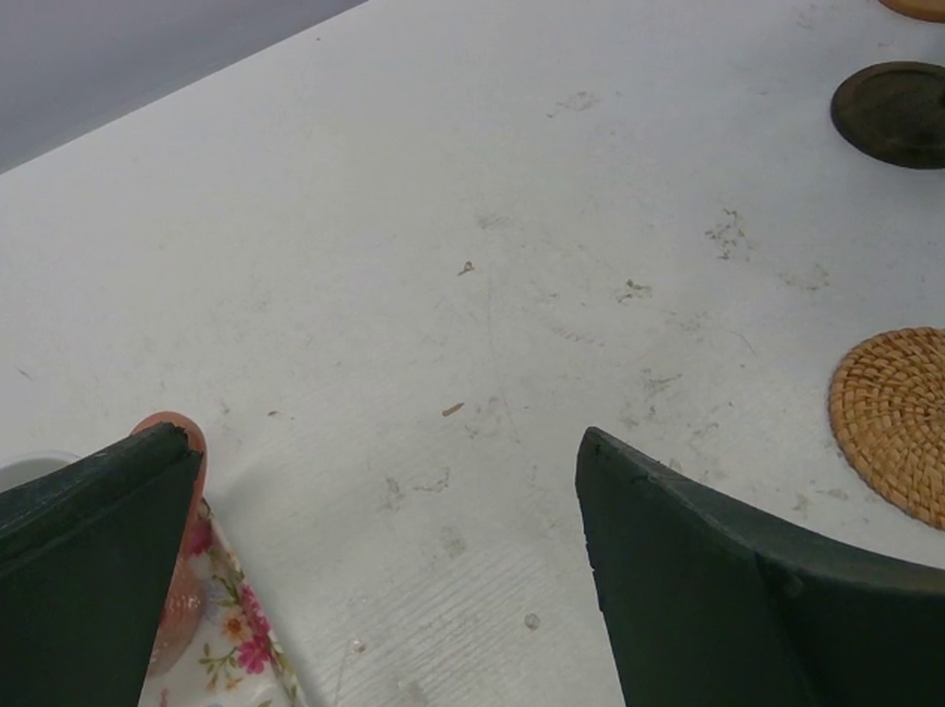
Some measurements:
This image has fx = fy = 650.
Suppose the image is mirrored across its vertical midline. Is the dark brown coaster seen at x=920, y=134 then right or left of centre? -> left
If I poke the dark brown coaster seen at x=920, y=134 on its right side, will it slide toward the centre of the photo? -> yes
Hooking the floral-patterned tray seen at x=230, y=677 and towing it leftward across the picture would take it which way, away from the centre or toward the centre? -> away from the centre
